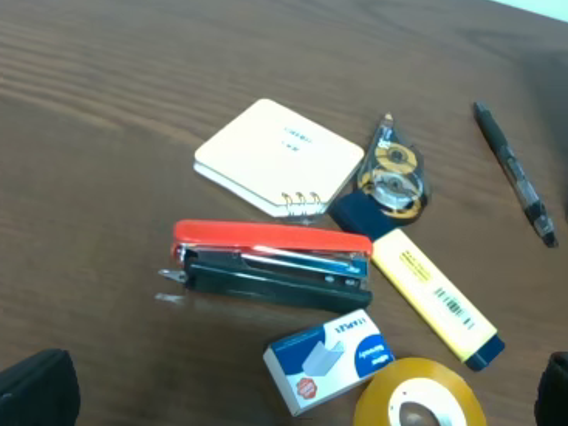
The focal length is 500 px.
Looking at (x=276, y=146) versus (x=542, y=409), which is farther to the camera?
(x=276, y=146)

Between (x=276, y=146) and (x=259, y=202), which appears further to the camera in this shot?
(x=276, y=146)

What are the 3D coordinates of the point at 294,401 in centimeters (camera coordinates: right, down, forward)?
(0.5, 7.8, 21.0)

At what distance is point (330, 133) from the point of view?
12.81 inches

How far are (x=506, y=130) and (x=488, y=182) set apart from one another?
0.239ft

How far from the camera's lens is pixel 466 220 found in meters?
0.319

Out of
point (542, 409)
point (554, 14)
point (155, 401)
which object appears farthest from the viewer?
point (554, 14)

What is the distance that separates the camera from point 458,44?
0.475 meters

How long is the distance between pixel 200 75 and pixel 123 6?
3.94 inches

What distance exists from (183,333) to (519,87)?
0.377 meters

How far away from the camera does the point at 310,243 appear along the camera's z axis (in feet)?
0.836

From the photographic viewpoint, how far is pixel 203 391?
0.718 feet

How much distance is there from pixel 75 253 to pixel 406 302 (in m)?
0.170

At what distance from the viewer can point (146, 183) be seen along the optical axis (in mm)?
286

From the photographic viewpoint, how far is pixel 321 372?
219 millimetres

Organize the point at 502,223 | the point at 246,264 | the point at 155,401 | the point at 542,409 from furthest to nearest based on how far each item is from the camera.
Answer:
the point at 502,223, the point at 246,264, the point at 155,401, the point at 542,409

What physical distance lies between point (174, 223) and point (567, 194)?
0.282 meters

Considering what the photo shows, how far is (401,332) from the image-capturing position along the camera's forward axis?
25.6 centimetres

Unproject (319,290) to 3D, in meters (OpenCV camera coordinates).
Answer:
(0.018, 0.038, 0.247)

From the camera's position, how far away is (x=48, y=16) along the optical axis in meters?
0.368

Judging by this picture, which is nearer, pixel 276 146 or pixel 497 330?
pixel 497 330

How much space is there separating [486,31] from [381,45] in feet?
0.475

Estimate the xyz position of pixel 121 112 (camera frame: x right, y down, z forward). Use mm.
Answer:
(-102, -63, 319)
